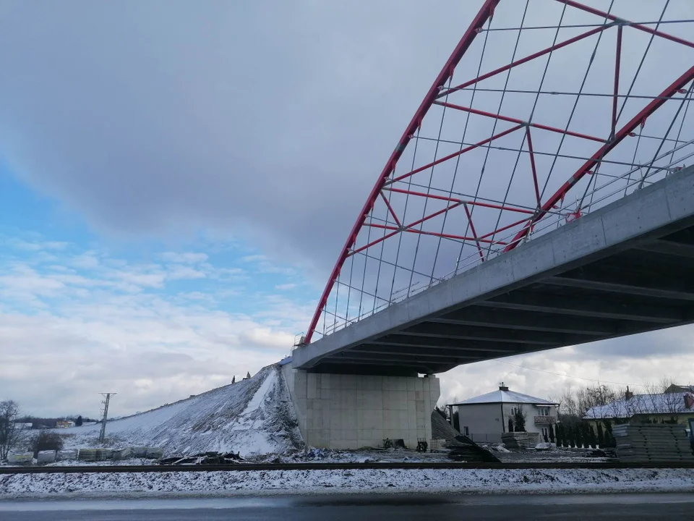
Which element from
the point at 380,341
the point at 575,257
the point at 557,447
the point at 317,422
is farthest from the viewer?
the point at 557,447

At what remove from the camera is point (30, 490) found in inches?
674

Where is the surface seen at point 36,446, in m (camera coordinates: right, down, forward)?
(-30.28, 18.08, 51.12)

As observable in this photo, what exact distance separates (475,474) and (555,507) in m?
6.10

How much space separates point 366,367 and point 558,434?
76.1 ft

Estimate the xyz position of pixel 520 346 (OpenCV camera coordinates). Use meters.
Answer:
(10.16, 5.07, 30.77)

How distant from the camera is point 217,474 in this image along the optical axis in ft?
61.1

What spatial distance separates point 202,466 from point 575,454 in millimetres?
28569

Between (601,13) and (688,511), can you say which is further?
(601,13)

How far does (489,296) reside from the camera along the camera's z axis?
19531mm

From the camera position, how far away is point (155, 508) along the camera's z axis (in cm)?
1372

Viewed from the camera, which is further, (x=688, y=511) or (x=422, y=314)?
(x=422, y=314)

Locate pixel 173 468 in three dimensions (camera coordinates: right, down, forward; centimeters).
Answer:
(-669, 803, 2027)

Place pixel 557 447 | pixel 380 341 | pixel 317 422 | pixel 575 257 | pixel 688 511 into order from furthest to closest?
pixel 557 447, pixel 317 422, pixel 380 341, pixel 575 257, pixel 688 511

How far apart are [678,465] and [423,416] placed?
65.7 ft

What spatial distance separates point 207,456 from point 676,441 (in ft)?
79.6

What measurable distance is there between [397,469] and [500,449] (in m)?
24.8

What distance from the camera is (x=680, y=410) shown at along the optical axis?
221 feet

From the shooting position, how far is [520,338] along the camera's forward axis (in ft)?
89.4

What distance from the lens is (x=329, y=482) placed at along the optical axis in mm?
18453

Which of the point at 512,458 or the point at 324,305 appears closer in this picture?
the point at 512,458

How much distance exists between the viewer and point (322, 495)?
16.7 meters

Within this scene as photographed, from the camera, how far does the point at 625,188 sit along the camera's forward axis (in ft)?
47.2
